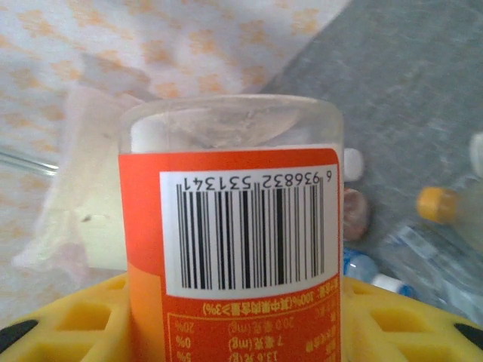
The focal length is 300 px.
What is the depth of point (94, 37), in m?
0.53
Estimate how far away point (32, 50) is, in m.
0.55
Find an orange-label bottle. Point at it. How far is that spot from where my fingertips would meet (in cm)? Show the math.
Where the fingertips would meet: at (245, 289), depth ≈ 9.3 cm
Orange-label bottle: at (234, 230), depth ≈ 5.4 cm
Ahead = object depth - fingertip depth = 5.4 - 9.3 = -3.9 cm
Right of the fingertips ≈ -0.2 cm
Down from the fingertips ≈ -2.6 cm
Straight-line distance = √(ahead² + right² + down²) = √((-3.9)² + (-0.2)² + (-2.6)²) = 4.7 cm
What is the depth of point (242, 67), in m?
0.59
